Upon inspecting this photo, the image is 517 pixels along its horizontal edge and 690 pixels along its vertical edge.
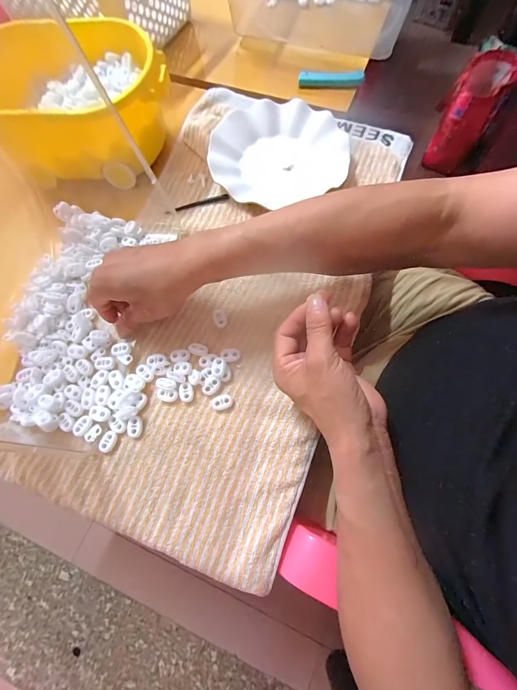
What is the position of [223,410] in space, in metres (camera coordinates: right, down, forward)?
(-0.039, 0.073, 0.332)

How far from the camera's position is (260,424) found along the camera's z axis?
1.072 feet

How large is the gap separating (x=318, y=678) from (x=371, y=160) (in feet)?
3.266

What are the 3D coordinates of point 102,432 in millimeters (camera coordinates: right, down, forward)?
(-165, 94, 321)

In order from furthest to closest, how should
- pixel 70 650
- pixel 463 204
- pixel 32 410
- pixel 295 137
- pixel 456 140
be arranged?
1. pixel 456 140
2. pixel 70 650
3. pixel 295 137
4. pixel 32 410
5. pixel 463 204

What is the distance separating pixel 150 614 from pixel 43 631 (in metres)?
0.256

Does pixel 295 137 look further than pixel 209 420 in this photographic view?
Yes

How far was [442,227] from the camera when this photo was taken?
0.945 ft

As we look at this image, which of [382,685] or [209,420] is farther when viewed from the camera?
[209,420]

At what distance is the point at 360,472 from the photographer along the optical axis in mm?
238

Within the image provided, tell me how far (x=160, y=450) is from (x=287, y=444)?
0.134m

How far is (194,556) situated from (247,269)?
280mm

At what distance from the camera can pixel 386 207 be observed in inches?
11.17

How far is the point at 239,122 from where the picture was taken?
46.7 centimetres

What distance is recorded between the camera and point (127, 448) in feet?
1.057

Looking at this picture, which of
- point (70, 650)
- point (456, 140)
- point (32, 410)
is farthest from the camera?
point (456, 140)

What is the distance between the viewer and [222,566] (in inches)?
10.94

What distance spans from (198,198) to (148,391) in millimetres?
278

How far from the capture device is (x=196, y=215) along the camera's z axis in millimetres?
429

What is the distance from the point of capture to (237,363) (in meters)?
0.352

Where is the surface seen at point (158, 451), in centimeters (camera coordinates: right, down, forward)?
(-10.5, 11.4, 32.0)

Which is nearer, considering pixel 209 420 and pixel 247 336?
pixel 209 420

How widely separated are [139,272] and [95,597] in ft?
2.737
